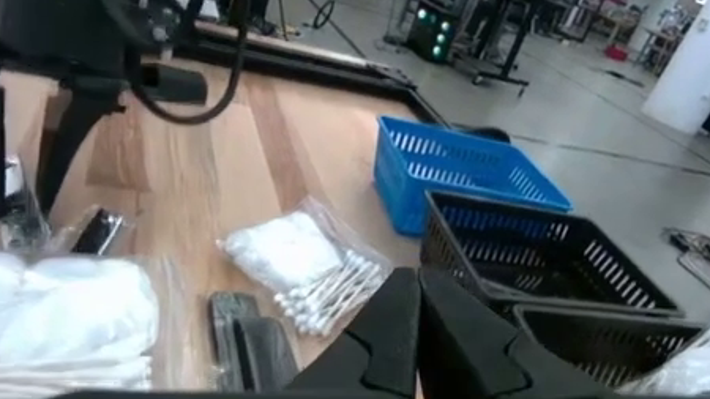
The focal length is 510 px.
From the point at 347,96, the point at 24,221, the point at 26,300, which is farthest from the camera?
the point at 347,96

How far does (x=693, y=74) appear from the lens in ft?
16.592

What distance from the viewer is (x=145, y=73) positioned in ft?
0.973

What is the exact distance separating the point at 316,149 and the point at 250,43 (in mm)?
238

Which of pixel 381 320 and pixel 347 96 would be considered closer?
pixel 381 320

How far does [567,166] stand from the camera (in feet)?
11.291

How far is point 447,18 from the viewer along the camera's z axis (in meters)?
4.602

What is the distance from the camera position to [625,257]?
0.370 meters

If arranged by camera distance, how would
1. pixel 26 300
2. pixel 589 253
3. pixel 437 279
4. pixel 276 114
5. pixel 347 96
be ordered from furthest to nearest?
1. pixel 347 96
2. pixel 276 114
3. pixel 589 253
4. pixel 26 300
5. pixel 437 279

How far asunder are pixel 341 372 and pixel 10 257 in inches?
9.02

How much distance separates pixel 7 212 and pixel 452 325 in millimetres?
287

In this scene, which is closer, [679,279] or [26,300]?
[26,300]

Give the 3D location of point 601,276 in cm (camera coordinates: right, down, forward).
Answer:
(18.7, 5.8, 38.1)

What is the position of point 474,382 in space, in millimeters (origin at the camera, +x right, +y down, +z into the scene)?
(15, 23, 64)

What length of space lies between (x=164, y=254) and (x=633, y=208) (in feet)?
11.163

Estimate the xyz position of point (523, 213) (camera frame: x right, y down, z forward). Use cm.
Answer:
(13.0, 1.1, 39.2)

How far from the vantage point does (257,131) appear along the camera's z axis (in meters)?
0.487

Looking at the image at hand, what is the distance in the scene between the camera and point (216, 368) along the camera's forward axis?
24.6 centimetres

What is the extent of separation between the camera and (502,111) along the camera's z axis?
13.352ft

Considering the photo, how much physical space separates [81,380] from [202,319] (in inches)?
2.86

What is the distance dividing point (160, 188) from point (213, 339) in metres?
0.142

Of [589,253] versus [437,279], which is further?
[589,253]

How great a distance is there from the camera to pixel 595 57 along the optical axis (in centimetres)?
562.1
